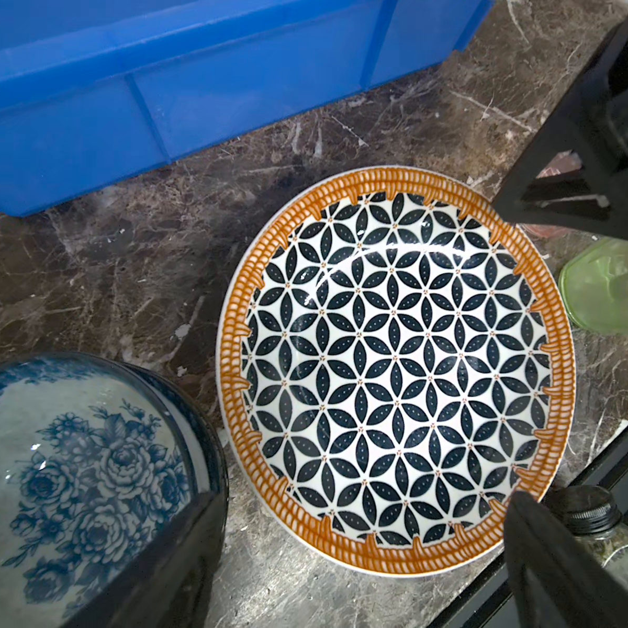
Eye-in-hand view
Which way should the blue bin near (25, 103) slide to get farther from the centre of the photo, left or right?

left

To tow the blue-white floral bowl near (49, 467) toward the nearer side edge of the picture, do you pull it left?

yes

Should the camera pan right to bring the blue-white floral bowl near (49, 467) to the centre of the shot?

no

